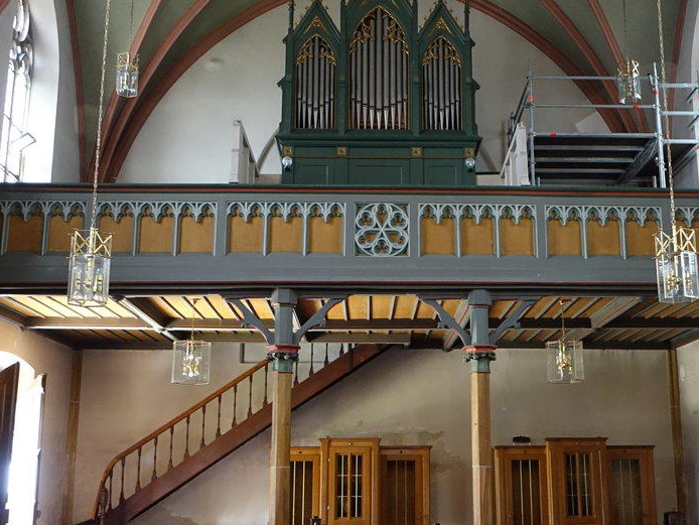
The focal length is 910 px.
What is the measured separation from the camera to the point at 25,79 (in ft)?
55.6

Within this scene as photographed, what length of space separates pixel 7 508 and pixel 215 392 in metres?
4.40

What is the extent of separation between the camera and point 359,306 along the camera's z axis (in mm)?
15818

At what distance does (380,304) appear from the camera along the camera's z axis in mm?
15763

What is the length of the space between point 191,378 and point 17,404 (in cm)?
337

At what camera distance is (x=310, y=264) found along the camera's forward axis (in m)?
13.3

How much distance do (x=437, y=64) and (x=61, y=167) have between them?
289 inches

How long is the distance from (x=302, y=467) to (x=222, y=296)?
5.57 metres

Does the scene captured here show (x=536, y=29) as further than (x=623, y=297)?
Yes

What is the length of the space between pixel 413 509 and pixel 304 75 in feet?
28.9

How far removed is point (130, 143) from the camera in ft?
63.9

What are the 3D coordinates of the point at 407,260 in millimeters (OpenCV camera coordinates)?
(855, -29, 13293)

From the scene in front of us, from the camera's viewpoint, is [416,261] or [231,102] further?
[231,102]

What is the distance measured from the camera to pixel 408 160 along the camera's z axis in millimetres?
16248

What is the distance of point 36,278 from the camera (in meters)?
13.1

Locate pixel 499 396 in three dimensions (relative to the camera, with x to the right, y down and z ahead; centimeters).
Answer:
(322, 288, 1936)

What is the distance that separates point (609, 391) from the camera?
19223 millimetres

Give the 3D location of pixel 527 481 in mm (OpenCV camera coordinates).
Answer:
(3555, 4370, 17945)

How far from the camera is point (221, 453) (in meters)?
18.2

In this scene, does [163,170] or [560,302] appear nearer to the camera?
[560,302]

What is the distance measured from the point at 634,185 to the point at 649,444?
564 centimetres
